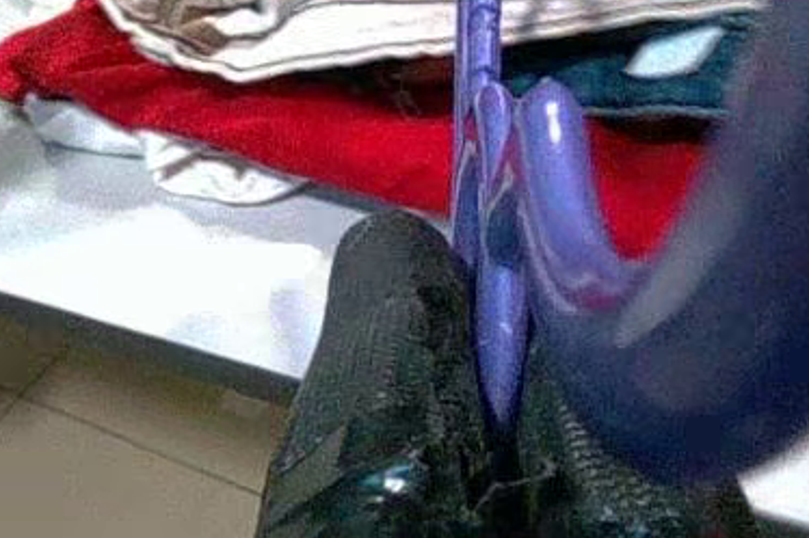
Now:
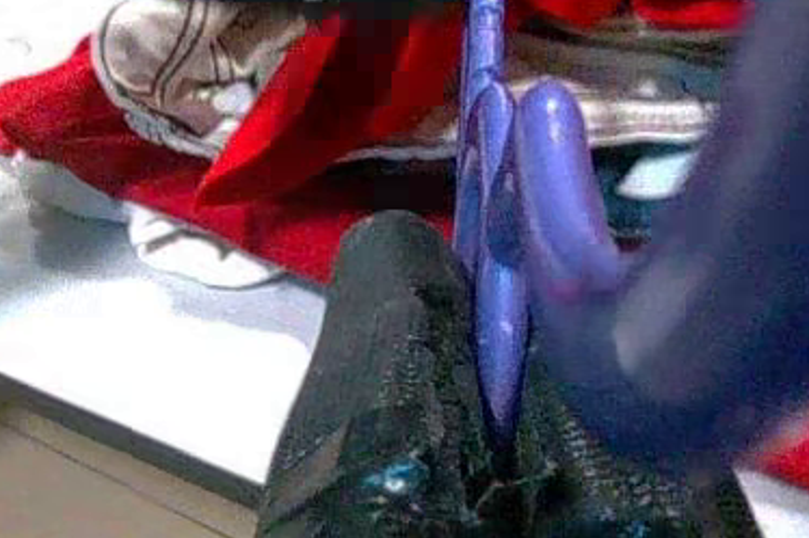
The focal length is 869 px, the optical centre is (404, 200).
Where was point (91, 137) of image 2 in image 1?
[102, 66]
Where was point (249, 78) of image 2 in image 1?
[252, 4]
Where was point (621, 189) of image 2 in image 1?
[631, 70]
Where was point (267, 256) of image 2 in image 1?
[286, 168]
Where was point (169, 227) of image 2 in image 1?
[184, 152]
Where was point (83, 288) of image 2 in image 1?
[103, 218]
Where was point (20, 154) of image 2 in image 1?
[32, 96]
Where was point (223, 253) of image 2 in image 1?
[240, 172]
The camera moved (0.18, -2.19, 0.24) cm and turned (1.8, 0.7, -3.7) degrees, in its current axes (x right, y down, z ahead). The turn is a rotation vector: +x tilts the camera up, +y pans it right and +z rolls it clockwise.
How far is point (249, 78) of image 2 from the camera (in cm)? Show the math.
In image 1: (252, 4)
Lens distortion: small
Without the rotation = (252, 4) rotated by (-1.8, -0.7, 3.7) degrees = (254, 22)
Disparity in y = 22 - 78 = -56 px
Pixels from centre = 22 - 200 = -178 px
Depth = (focal length * move down - pixels from centre * move ahead) / disparity = (869 * (-2.19) - (-178) * 0.24) / (-56) = (-1903.11 - (-42.72)) / (-56) = -1860.39 / (-56) = 33.2 cm
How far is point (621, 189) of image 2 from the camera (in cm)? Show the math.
In image 1: (631, 70)
Lens distortion: small
Without the rotation = (631, 70) rotated by (-1.8, -0.7, 3.7) degrees = (626, 113)
Disparity in y = 113 - 189 = -76 px
Pixels from centre = 113 - 200 = -87 px
Depth = (focal length * move down - pixels from centre * move ahead) / disparity = (869 * (-2.19) - (-87) * 0.24) / (-76) = (-1903.11 - (-20.88)) / (-76) = -1882.23 / (-76) = 24.8 cm
